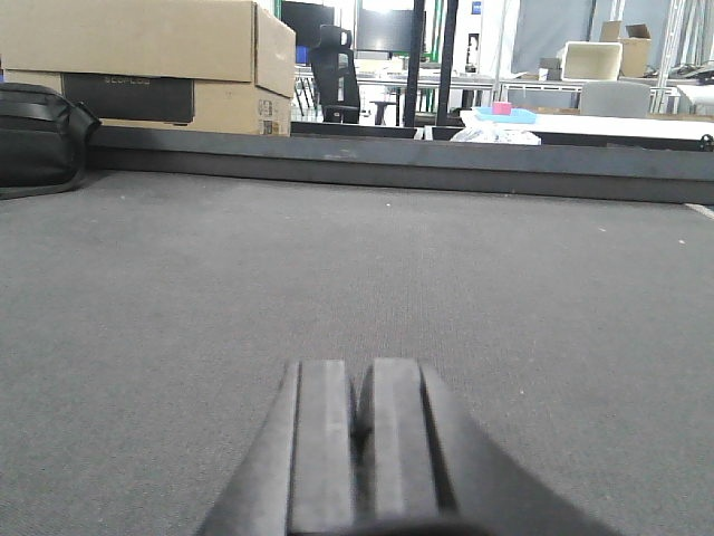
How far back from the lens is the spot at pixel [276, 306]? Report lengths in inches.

20.0

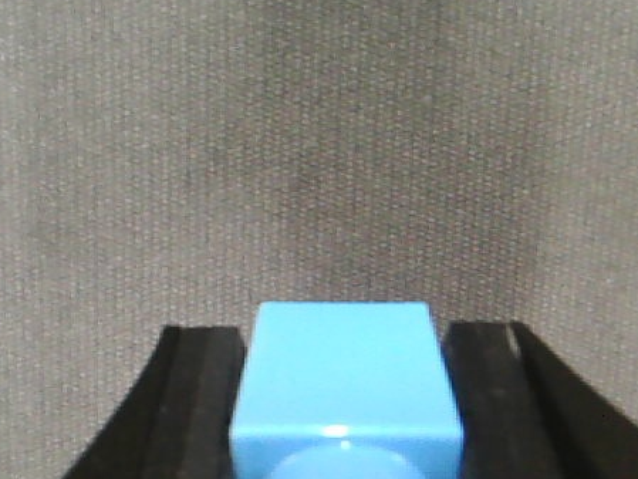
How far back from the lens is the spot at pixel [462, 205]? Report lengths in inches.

7.0

